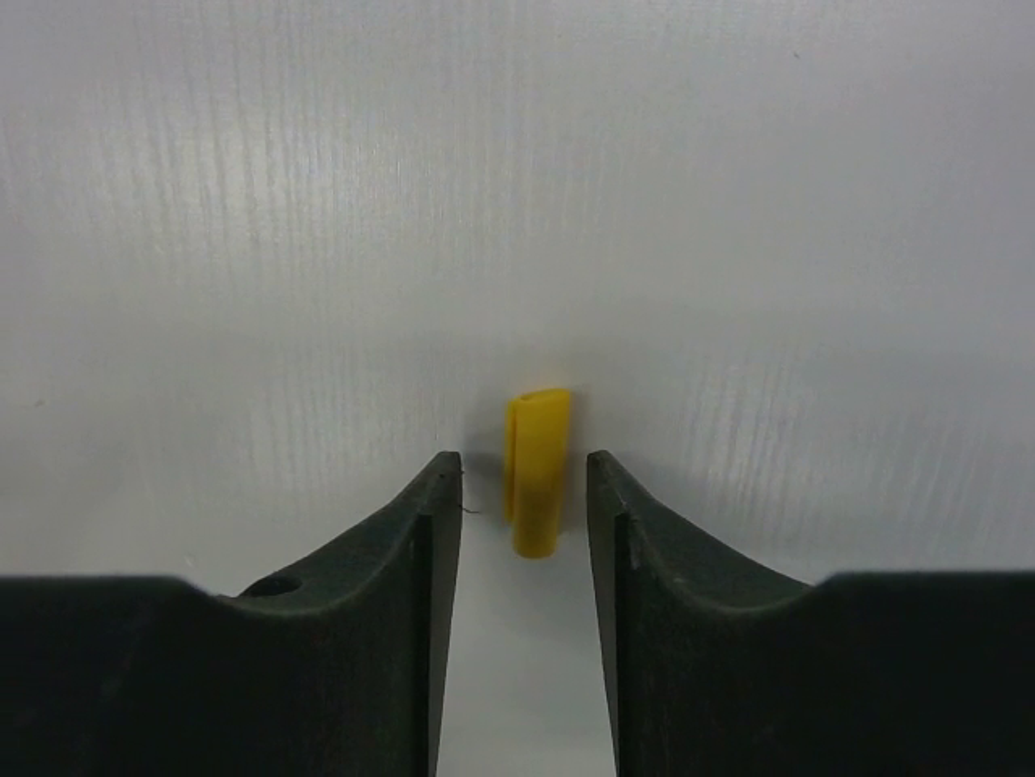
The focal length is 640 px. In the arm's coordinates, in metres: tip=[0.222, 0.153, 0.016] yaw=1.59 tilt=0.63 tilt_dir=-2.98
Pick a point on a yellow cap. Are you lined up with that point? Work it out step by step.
Yellow cap: at (537, 416)
Where the gripper would land if lowered vertically: (523, 464)
Gap right in the picture ≈ 0.003 m
Gap up in the picture ≈ 0.013 m
Picture right, in the arm's axes = (cos(yaw), sin(yaw)) = (cos(1.59), sin(1.59)) = (-0.019, 1.000)
Picture up, in the arm's axes = (-sin(yaw), cos(yaw)) = (-1.000, -0.019)
Move = gap right * picture right + gap up * picture up = 0.003 * (-0.019, 1.000) + 0.013 * (-1.000, -0.019) = (-0.013, 0.003) m
Target = tip + move = (0.222, 0.153) + (-0.013, 0.003) = (0.209, 0.156) m
Length of the move = sqrt((-0.013)^2 + 0.003^2) = 0.013 m
Lined up (within 0.02 m)? 0.013 < 0.02, so yes
